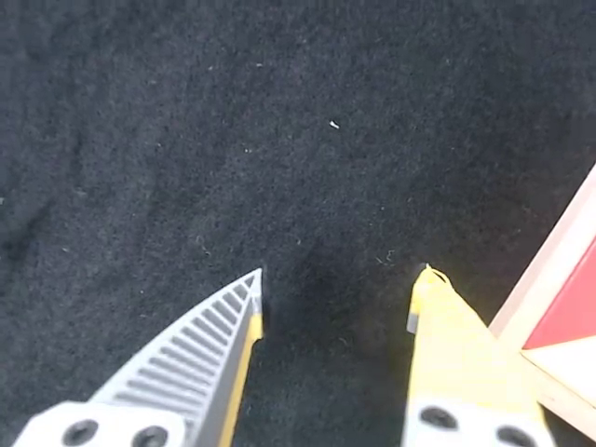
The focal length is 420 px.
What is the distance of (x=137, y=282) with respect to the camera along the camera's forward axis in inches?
5.75

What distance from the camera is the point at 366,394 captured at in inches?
6.01

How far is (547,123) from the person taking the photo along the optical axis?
0.154m

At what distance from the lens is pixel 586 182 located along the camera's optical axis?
0.504 feet

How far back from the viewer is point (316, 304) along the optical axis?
0.494 feet

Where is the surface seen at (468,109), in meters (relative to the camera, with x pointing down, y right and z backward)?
(-0.039, 0.065, -0.152)

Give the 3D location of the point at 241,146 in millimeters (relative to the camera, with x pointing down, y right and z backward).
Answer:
(-25, -16, -147)

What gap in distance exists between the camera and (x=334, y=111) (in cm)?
14.9

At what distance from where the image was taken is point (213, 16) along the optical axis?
14.6 centimetres

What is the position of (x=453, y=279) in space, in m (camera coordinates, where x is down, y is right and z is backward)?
(0.022, 0.060, -0.154)

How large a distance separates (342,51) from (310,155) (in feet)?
0.124

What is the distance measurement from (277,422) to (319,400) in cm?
1.7

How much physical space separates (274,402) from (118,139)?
0.106 metres

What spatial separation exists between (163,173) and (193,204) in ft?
0.048

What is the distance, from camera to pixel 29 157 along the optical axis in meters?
0.143

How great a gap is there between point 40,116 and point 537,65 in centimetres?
17.5

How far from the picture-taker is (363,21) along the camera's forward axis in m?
0.149

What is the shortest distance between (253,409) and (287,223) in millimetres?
66
